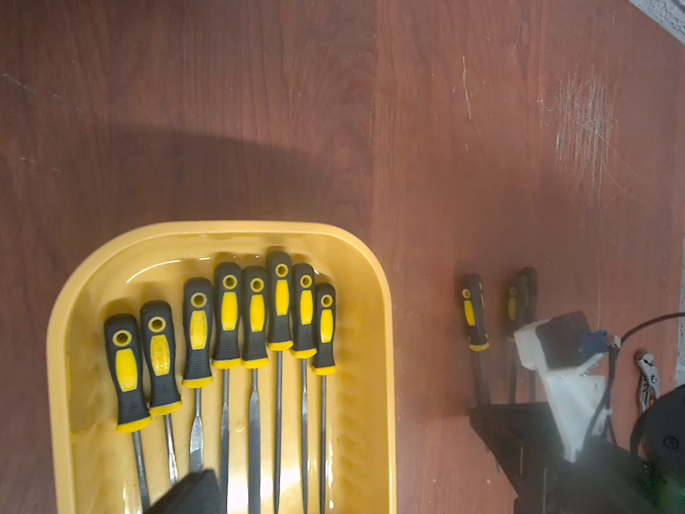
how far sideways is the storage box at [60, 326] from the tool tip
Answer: 140 mm left, roughly.
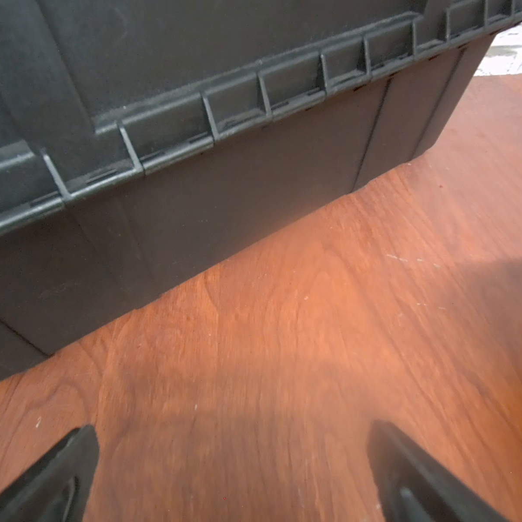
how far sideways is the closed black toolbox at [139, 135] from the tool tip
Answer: 34 mm left, roughly.
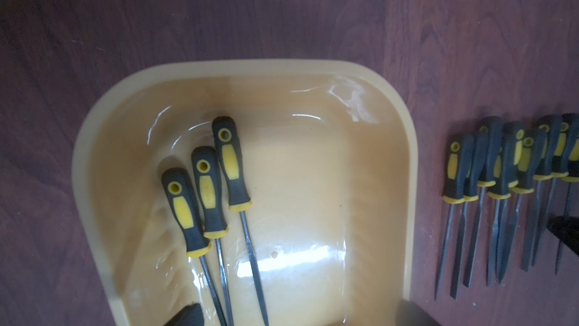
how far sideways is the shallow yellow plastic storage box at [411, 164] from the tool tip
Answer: 60 mm right, roughly.
